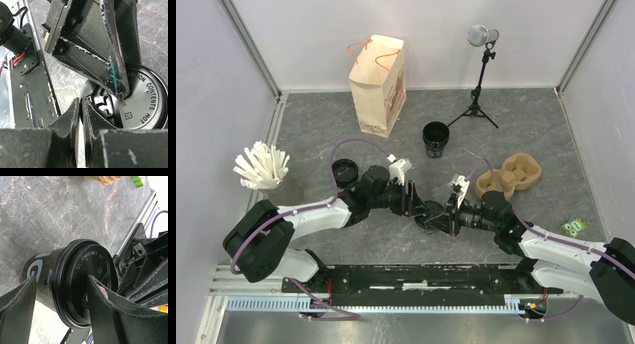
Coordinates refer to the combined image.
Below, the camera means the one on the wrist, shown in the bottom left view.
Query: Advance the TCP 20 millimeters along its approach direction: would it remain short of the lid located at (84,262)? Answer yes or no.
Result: No
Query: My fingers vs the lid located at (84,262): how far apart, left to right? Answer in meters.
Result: Right by 0.02 meters
